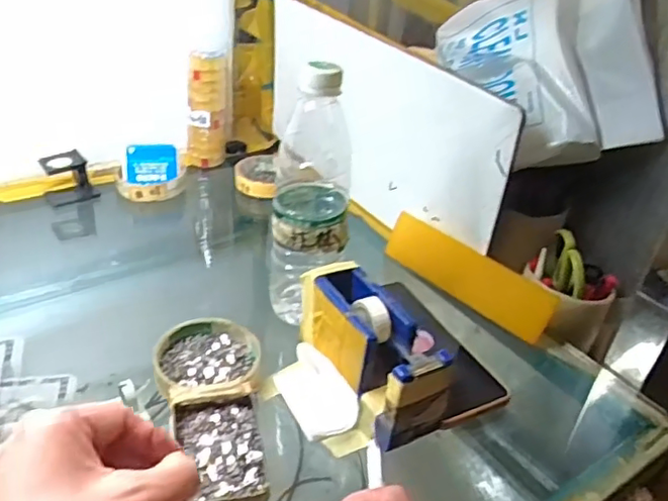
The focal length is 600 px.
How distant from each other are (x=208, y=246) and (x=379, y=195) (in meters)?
0.312

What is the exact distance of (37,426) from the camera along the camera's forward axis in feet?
0.847

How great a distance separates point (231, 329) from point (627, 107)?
40.6 cm

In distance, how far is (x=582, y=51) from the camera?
22.21 inches

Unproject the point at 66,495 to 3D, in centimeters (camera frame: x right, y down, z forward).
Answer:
(-10.8, 9.9, 23.9)

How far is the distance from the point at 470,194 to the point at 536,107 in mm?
99

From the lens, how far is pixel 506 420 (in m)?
0.685

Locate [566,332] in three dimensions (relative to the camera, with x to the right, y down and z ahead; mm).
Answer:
(217, 77, 568)

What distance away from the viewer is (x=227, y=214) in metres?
0.883

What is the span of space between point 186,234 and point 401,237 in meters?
0.376

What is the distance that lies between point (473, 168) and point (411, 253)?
112 millimetres

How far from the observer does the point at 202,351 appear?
1.628 feet

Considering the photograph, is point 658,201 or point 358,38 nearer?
point 658,201

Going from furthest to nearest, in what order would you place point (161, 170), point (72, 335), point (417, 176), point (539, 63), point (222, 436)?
point (72, 335), point (161, 170), point (417, 176), point (539, 63), point (222, 436)

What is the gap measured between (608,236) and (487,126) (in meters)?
0.185

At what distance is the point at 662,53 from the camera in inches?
20.80

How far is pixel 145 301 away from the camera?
0.875 m

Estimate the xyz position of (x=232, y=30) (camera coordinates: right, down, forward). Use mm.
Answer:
(-138, -300, 814)

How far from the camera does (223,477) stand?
1.284 ft

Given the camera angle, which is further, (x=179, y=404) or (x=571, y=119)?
(x=571, y=119)

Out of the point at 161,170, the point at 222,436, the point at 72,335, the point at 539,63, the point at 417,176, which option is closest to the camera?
the point at 222,436

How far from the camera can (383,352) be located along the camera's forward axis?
1.446ft

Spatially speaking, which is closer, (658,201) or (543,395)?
(658,201)
